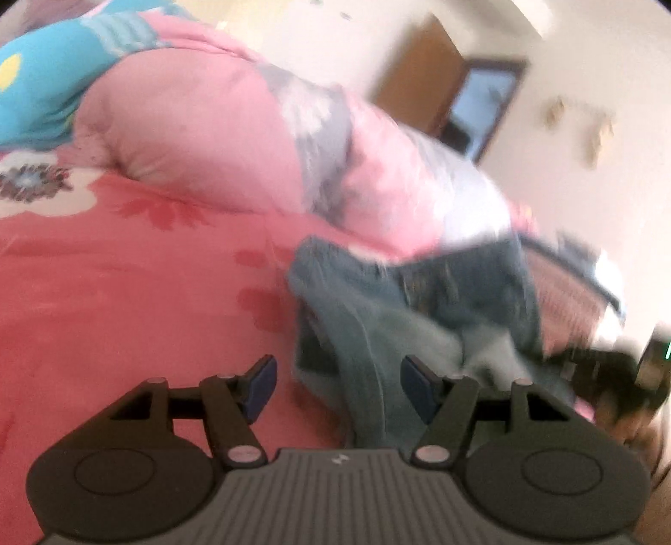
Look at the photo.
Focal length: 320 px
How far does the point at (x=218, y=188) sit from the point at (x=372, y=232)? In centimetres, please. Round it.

Approximately 31 centimetres

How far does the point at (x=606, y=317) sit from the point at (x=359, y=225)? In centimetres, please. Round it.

Approximately 53 centimetres

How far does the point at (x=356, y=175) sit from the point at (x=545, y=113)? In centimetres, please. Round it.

Approximately 195 centimetres

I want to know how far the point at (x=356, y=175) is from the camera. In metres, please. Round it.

Approximately 0.55 metres

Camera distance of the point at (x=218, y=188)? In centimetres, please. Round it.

Approximately 42 centimetres

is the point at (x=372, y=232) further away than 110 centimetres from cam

No

